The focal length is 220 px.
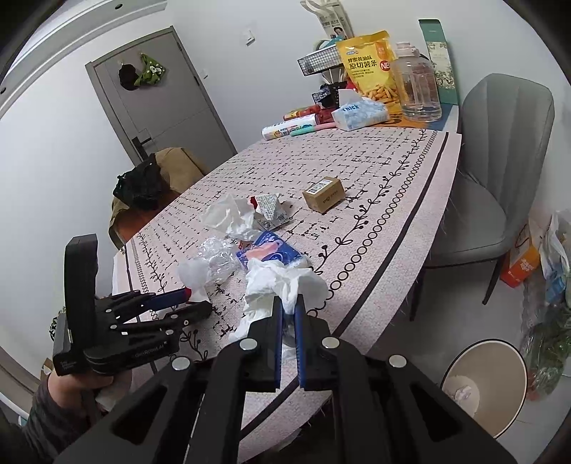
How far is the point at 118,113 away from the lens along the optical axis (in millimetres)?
1116

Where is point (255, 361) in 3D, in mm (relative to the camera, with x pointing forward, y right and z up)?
(74, -11, -44)

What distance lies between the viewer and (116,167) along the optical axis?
1289mm

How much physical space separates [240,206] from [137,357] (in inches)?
7.75

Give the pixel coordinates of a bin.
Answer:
(489,386)

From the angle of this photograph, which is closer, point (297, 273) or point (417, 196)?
point (297, 273)

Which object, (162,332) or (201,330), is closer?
(162,332)

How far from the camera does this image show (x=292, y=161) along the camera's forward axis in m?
0.463

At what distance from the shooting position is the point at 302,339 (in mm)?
84

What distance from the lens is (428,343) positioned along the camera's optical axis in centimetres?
67.7

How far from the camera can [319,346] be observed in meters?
0.077

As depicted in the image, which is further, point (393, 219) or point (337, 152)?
point (337, 152)

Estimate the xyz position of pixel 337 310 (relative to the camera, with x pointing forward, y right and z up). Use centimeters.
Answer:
(17.5, 4.3, -5.5)

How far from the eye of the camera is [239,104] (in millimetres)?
1435

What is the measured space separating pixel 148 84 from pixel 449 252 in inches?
87.08

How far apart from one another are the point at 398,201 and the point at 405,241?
0.070 m

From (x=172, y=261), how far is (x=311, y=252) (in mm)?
247

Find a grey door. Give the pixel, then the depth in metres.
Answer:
[157, 93], 1.283 metres

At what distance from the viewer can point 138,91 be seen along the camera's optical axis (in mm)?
1154

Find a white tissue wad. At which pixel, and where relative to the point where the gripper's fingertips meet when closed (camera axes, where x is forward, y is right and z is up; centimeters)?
(282,282), offset (0.1, -0.3, 1.4)

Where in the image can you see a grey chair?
(500, 150)
